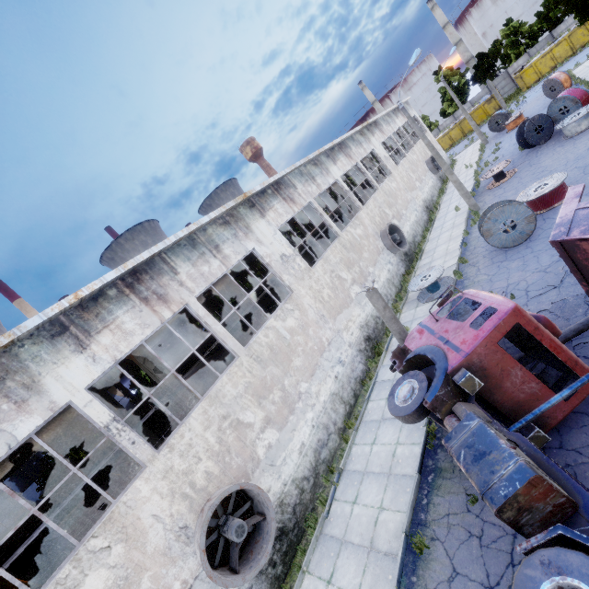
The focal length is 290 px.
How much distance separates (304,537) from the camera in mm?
9422

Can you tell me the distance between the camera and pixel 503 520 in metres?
3.93

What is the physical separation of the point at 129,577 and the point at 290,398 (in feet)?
20.4

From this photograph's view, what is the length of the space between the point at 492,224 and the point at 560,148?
1096 cm

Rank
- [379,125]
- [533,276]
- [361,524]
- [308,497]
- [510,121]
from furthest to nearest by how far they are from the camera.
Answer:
[510,121] > [379,125] > [533,276] > [308,497] > [361,524]

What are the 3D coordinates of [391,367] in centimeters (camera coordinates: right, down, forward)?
(275, 207, 834)

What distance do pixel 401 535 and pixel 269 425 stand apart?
4796mm

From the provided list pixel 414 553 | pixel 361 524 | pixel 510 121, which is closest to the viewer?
pixel 414 553

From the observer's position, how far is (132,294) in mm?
9195

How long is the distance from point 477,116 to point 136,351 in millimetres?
57119

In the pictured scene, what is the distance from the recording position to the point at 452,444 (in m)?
4.99

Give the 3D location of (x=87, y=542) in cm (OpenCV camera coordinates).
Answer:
(-466, 560, 665)

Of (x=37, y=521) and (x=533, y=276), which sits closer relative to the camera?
(x=533, y=276)

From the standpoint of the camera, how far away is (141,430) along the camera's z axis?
20797 millimetres

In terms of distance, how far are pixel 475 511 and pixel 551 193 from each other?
47.4 feet

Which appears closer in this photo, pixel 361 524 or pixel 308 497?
pixel 361 524

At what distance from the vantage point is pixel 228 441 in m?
9.24

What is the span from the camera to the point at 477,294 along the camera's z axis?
7234 mm

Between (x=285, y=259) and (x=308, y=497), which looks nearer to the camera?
(x=308, y=497)

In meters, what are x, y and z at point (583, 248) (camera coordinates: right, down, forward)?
(6.46, -1.02, 6.59)

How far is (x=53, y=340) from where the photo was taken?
25.0 ft

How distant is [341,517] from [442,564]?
333cm

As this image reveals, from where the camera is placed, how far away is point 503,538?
235 inches
